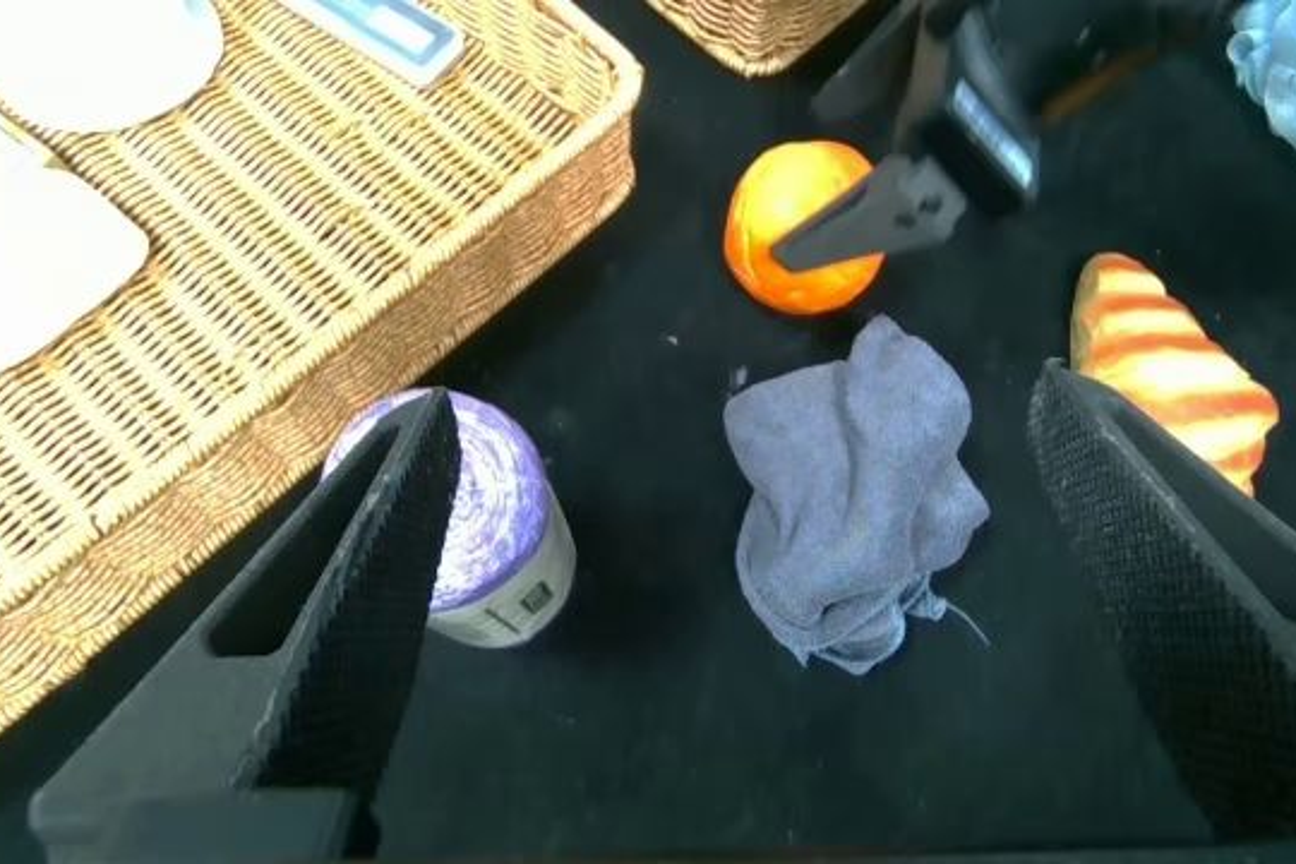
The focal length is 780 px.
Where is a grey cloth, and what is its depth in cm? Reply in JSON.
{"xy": [848, 430], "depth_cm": 29.0}
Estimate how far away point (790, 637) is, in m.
0.289
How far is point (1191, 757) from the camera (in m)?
0.084
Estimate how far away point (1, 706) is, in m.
0.274
